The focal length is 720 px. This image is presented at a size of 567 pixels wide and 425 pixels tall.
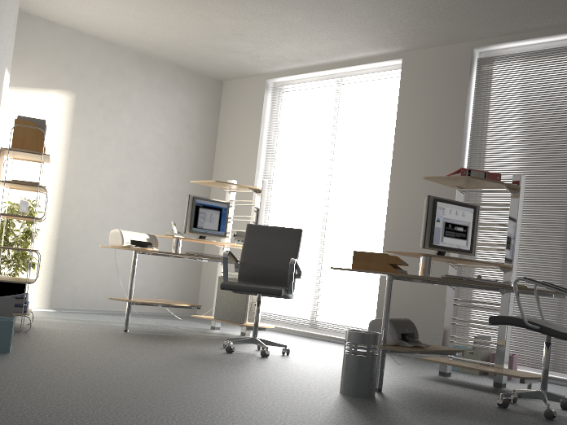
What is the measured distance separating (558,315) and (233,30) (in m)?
4.08

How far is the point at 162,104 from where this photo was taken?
8.65 metres

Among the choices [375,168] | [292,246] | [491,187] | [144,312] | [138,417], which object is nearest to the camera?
[138,417]

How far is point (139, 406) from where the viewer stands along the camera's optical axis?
127 inches

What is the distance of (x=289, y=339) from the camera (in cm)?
718

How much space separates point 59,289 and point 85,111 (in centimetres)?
192

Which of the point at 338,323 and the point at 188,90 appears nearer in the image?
the point at 338,323

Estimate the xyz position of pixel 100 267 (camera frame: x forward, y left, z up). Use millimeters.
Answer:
(8104, 2024, -613)

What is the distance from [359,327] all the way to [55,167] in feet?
11.8

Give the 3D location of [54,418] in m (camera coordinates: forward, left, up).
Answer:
(2.84, 0.89, -0.81)

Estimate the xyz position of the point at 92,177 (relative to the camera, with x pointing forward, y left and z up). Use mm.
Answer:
(8023, 2080, 383)

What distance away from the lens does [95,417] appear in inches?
115

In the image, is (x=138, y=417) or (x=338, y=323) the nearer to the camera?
(x=138, y=417)

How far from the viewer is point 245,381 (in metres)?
4.24

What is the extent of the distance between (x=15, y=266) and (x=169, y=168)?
2326mm

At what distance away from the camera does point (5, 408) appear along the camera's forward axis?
2.94 meters

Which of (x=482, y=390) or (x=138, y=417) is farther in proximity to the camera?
(x=482, y=390)

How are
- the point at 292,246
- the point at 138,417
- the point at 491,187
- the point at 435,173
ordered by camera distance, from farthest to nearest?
1. the point at 435,173
2. the point at 292,246
3. the point at 491,187
4. the point at 138,417

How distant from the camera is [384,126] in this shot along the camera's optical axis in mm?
7438

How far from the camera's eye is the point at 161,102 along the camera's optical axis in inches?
340

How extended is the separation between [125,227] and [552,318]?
477 centimetres

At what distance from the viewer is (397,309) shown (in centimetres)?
689

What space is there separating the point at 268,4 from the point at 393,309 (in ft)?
10.0
